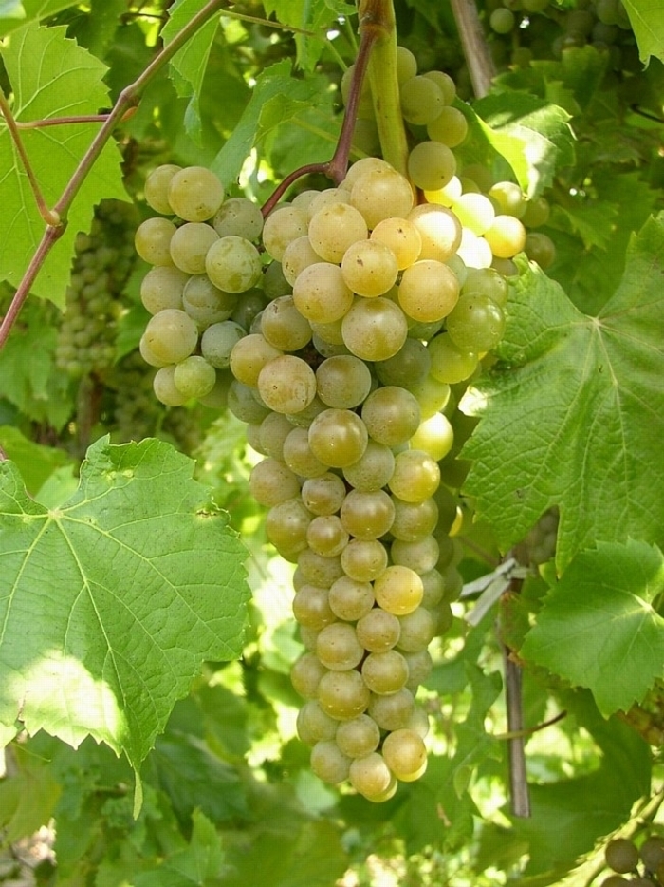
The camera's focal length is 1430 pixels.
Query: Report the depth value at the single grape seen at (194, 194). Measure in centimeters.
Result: Around 33.2 cm
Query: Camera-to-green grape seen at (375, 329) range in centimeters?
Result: Around 30.6 cm
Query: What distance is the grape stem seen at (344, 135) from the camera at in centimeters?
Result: Around 33.4 cm
